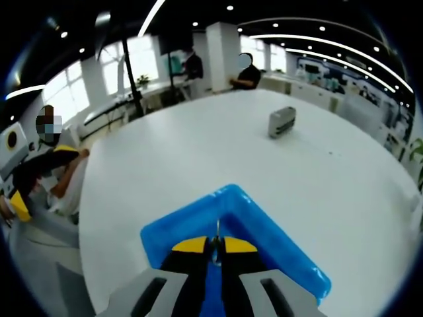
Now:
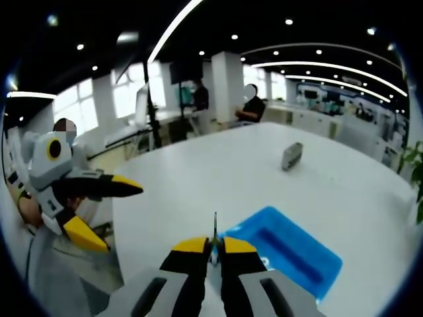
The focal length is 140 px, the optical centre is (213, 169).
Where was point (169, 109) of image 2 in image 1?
[161, 81]
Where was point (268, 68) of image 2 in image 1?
[267, 40]
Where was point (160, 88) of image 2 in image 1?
[152, 60]
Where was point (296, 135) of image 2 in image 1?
[291, 103]
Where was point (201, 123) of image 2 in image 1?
[192, 92]
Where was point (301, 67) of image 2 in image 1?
[302, 42]
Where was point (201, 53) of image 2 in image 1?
[194, 24]
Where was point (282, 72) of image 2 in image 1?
[282, 45]
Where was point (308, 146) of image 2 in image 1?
[303, 114]
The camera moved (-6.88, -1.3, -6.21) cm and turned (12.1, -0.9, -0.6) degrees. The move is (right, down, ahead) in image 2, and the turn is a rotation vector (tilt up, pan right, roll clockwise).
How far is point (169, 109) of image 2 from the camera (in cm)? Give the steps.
In image 1: (161, 81)
Lens distortion: too large to triangulate
Depth by eye ~ 383.8 cm
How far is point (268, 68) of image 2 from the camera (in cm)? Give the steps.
In image 1: (267, 40)
Lens distortion: too large to triangulate
Depth by eye ~ 462.2 cm
